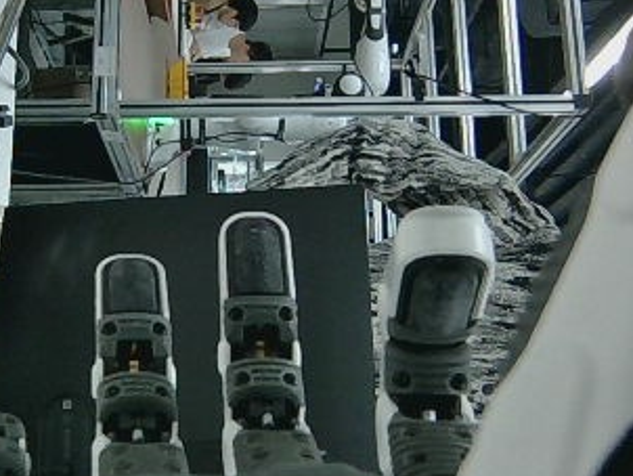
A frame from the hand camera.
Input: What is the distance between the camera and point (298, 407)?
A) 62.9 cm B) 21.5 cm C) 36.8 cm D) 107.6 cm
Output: B)
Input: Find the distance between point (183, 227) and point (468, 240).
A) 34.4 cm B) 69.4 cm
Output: B)
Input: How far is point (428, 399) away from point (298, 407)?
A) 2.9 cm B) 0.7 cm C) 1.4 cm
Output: A)
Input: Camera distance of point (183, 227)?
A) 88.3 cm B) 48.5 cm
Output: A)
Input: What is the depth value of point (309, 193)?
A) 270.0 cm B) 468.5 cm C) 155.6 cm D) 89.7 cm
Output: D)
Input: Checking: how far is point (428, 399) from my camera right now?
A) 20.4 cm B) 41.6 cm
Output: A)
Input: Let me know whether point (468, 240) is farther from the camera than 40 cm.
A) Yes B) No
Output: B)
